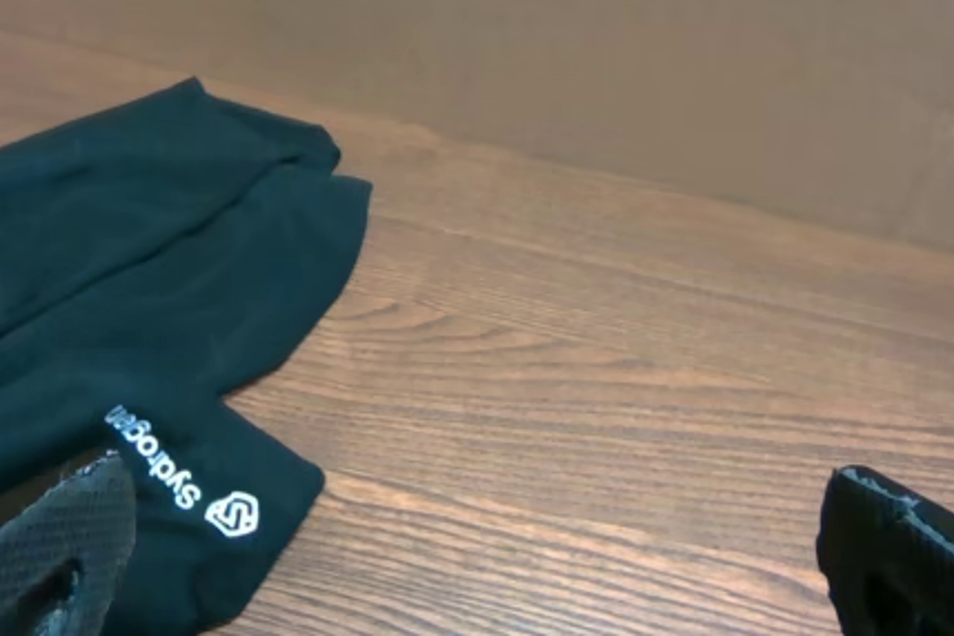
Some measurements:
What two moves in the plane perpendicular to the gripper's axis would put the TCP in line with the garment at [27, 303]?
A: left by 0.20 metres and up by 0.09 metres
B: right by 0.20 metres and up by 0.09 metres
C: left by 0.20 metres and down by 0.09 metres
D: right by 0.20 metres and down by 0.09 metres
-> C
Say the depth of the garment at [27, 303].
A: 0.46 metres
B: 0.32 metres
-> B
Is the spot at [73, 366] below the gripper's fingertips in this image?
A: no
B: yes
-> A
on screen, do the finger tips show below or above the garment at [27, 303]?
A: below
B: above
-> A
